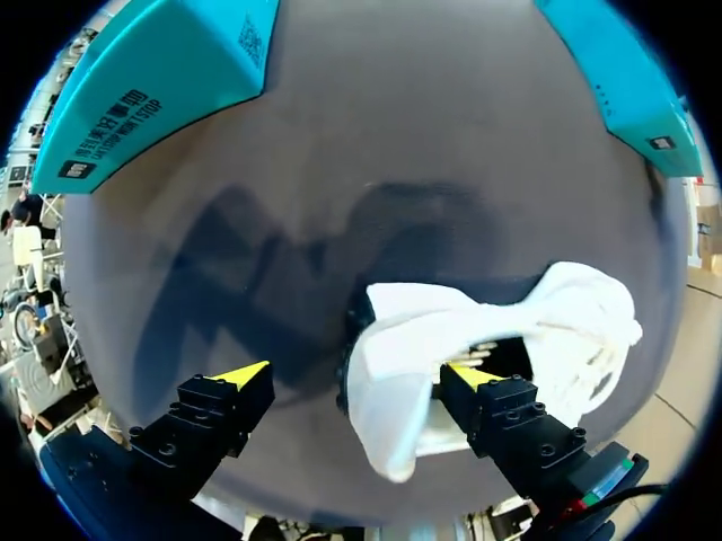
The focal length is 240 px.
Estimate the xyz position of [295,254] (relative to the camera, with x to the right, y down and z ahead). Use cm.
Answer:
(-4.8, -1.6, 17.4)

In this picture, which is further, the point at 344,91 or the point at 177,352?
the point at 177,352

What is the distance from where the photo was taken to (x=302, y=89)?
150 millimetres

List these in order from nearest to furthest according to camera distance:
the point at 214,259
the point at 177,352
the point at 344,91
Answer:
1. the point at 344,91
2. the point at 214,259
3. the point at 177,352

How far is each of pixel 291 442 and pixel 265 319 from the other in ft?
0.49

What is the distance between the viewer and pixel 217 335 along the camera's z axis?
19.0 centimetres

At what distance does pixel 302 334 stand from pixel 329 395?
0.06 meters

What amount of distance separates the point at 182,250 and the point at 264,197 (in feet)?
0.33

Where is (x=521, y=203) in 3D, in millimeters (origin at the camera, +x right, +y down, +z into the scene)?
(135, -60, 158)

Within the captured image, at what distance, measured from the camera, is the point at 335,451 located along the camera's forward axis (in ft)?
0.68

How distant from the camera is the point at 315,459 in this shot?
213mm

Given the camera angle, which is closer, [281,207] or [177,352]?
[281,207]

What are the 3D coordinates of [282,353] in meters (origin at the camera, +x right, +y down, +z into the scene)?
(-0.065, 0.066, 0.189)

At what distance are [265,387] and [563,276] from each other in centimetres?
23.9

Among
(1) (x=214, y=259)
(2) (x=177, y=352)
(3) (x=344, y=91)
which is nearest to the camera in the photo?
(3) (x=344, y=91)

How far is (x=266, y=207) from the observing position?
0.17m

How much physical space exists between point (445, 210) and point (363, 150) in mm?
74

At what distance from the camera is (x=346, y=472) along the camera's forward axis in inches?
8.48

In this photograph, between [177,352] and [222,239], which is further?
[177,352]

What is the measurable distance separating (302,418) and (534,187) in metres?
0.30

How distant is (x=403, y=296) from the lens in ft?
0.53

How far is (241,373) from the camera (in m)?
0.09

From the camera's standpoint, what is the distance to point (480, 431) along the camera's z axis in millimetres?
63
